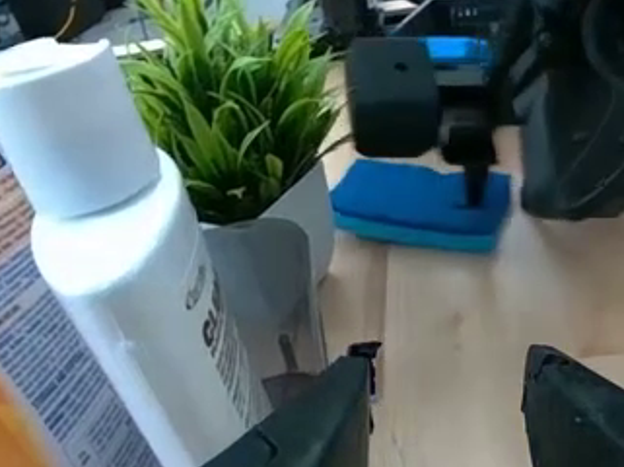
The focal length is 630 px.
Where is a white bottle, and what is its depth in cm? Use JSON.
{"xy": [121, 255], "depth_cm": 11.7}
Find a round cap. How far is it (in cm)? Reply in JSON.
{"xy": [47, 88], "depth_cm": 11.0}
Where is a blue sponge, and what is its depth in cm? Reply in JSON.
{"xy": [397, 201], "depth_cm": 37.5}
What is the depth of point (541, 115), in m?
0.266
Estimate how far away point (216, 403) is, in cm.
14.0
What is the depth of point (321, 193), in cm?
32.0
